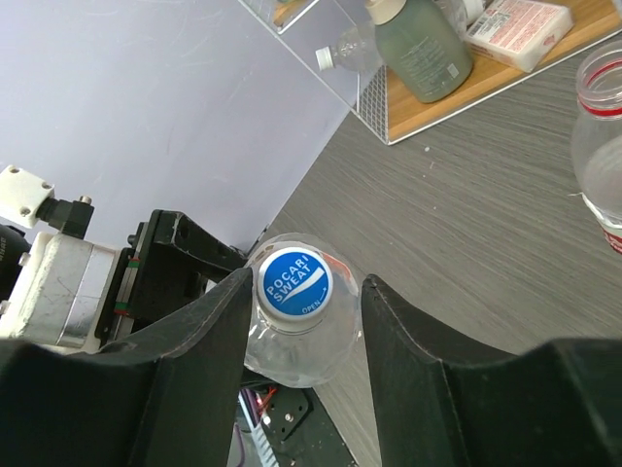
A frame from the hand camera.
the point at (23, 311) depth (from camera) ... 13.9 cm.
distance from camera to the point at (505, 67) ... 47.2 cm.
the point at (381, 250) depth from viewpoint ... 51.6 cm.
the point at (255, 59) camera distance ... 64.5 cm.
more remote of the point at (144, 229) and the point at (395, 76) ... The point at (395, 76).
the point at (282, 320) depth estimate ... 14.3 cm.
